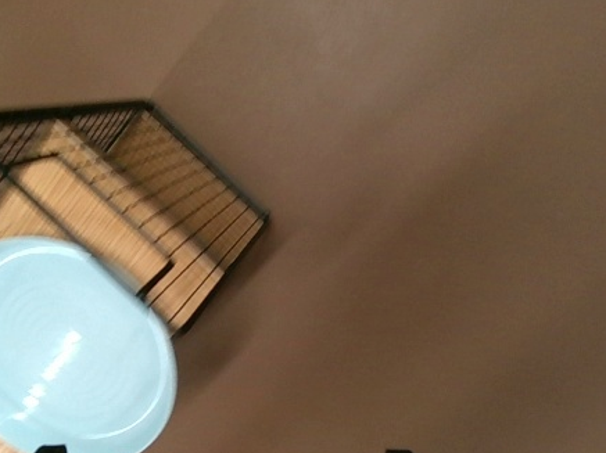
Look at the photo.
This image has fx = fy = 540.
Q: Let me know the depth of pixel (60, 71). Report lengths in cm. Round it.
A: 49
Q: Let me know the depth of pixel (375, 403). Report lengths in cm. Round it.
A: 54
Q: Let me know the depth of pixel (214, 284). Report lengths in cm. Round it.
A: 36
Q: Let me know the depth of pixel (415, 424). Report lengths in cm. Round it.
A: 54
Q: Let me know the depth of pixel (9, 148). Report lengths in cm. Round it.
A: 33
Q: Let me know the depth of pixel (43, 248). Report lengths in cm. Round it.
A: 35
